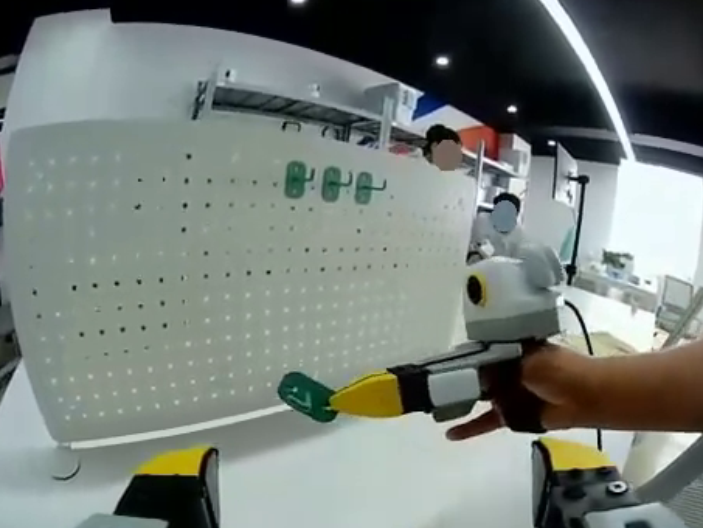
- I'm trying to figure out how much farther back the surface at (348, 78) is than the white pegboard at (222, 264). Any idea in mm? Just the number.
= 2688
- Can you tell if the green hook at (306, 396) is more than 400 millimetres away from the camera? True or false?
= False.
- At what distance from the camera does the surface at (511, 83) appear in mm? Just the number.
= 3254
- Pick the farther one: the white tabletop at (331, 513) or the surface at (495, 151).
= surface at (495, 151)
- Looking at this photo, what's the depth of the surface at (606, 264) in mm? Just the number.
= 2976
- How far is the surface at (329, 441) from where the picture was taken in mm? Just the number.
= 377
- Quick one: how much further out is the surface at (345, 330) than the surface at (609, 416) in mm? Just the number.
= 307
